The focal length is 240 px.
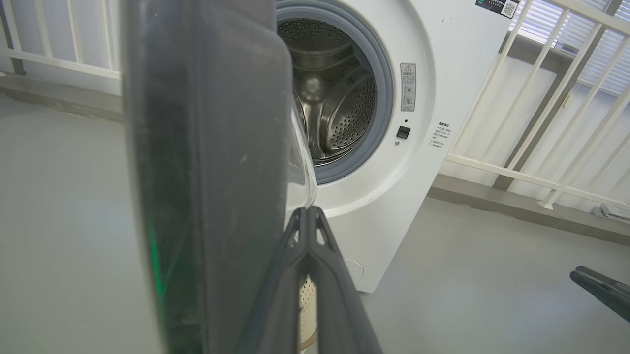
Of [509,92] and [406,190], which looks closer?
[406,190]

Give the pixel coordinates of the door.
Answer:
[206, 148]

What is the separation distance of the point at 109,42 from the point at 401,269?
4.949 ft

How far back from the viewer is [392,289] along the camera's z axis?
68.0 centimetres

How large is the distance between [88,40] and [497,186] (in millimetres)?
2281

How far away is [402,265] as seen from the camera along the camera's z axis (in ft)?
2.534

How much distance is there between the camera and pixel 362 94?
44.3 centimetres

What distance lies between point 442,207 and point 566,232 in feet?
2.399

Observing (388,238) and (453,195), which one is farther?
(453,195)

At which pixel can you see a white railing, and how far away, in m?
(541, 123), 1.171 m

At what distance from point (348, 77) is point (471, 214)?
1120 mm

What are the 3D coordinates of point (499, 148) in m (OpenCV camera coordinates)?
(1.006, -0.122, 1.284)

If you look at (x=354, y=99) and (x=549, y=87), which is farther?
(x=549, y=87)

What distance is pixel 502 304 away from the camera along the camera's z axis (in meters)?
0.715

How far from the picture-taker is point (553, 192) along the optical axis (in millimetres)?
1274

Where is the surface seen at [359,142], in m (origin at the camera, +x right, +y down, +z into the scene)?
(0.088, -0.054, 0.473)

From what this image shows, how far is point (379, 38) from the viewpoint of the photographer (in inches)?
15.04

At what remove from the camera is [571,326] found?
67.5 cm

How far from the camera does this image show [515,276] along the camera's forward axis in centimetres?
84.0
